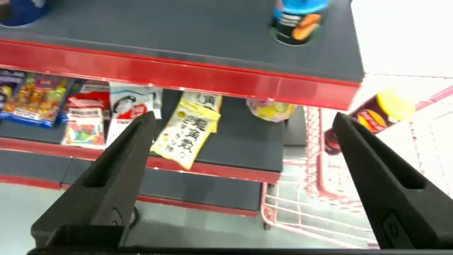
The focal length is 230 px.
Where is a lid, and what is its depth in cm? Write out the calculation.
Position in the image: (397, 105)
Endpoints: (383, 91), (410, 118)
Apparent span = √((410 - 383)² + (118 - 91)²) = 38 px
Physical span ≈ 6.4 cm
Distance = focal length × physical span / apparent span = 230 × 6.4 / 38 = 38.7 cm
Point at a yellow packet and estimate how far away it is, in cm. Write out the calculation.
Position in the image: (182, 137)
Endpoints: (170, 159), (200, 106)
Apparent span = √((200 - 170)² + (159 - 106)²) = 61 px
Physical span ≈ 18.4 cm
Distance = focal length × physical span / apparent span = 230 × 18.4 / 61 = 69.4 cm
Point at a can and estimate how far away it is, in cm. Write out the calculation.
Position in the image: (298, 13)
Endpoints: (271, 23), (320, 23)
Apparent span = 320 - 271 = 49 px
Physical span ≈ 6.0 cm
Distance = focal length × physical span / apparent span = 230 × 6.0 / 49 = 28.2 cm
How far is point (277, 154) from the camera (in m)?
0.677
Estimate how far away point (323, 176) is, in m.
0.439
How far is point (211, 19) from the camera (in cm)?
32.0
